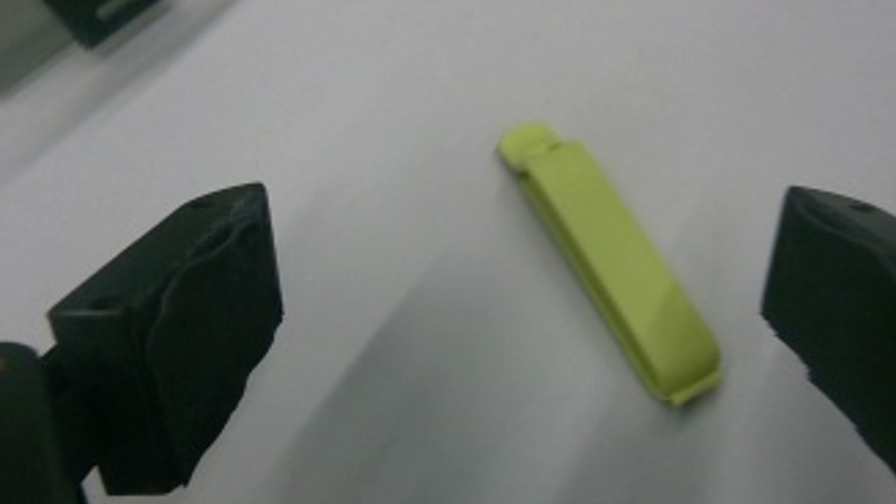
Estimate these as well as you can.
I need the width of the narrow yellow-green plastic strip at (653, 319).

14 mm

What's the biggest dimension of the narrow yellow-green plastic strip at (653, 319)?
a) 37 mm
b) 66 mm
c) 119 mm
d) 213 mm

b

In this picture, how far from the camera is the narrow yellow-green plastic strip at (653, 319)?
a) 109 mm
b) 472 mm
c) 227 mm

a

